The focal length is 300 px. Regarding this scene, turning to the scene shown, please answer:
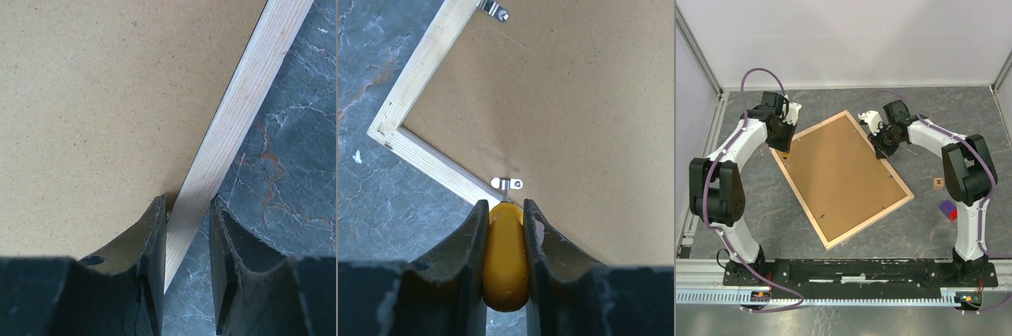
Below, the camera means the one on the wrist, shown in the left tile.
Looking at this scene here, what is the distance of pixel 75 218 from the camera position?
16.5 centimetres

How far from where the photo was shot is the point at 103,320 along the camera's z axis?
2.12 inches

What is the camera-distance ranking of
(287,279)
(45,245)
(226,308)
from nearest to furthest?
(287,279) → (226,308) → (45,245)

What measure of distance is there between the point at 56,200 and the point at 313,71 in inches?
5.60

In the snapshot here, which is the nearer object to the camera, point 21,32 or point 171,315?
point 21,32

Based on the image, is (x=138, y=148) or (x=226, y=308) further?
(x=138, y=148)

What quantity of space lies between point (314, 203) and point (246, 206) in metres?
0.04

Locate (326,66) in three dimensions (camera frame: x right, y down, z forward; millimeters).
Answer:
(73, -47, 134)

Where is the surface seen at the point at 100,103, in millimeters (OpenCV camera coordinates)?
(-31, -30, 144)

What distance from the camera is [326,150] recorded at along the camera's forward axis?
0.476 feet

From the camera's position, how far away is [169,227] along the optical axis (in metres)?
0.15

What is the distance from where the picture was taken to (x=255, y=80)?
0.411 feet

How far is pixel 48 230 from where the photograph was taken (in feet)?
0.56

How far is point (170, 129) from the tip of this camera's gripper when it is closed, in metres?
0.04

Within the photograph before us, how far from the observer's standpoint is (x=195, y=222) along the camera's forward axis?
5.95 inches

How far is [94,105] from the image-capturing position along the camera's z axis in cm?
14.5

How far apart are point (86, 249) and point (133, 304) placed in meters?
0.12

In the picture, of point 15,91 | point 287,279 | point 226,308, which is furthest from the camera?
point 15,91

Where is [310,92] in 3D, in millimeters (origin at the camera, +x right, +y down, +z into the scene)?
(68, -36, 138)

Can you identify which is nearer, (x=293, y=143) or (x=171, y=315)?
(x=293, y=143)

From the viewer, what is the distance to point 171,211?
6.03 inches

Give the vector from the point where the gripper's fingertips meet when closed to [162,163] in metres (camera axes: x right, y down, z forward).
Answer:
(-0.013, -0.019, 0.001)

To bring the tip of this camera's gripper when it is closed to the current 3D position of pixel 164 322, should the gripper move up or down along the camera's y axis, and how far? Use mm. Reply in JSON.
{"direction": "down", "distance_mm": 81}

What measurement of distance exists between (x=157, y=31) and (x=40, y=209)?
0.11 m

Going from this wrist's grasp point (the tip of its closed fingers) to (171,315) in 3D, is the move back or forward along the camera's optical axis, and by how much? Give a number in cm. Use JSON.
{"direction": "forward", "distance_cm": 3.9}

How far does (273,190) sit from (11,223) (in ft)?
0.47

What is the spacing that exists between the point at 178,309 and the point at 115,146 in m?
0.11
